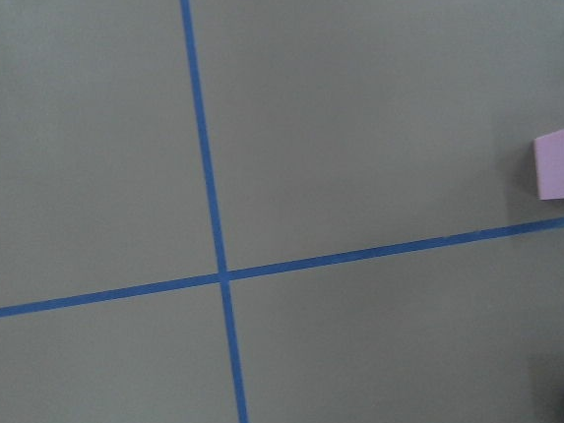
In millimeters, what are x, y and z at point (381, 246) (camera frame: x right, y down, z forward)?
(104, 37, 486)

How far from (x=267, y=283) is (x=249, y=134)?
16.3 cm

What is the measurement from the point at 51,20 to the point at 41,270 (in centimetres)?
28.2

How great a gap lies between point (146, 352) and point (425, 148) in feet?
1.212

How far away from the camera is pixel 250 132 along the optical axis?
19.52 inches

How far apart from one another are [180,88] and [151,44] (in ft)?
0.196

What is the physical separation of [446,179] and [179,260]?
29.6 cm

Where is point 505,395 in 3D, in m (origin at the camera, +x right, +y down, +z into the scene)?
(0.228, 0.189, 0.476)

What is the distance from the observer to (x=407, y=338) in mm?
482

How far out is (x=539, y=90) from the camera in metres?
0.480

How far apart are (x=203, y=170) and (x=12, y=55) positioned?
25.8 centimetres

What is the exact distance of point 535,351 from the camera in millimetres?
476

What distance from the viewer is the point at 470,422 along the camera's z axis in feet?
1.563

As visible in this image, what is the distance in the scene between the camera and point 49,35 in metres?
0.507

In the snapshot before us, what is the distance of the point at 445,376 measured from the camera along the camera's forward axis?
0.479 m

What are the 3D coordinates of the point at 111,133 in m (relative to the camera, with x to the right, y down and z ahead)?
(-0.189, -0.087, 0.502)

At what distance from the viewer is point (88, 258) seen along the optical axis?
49.7cm

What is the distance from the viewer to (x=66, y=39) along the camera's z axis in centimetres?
50.6
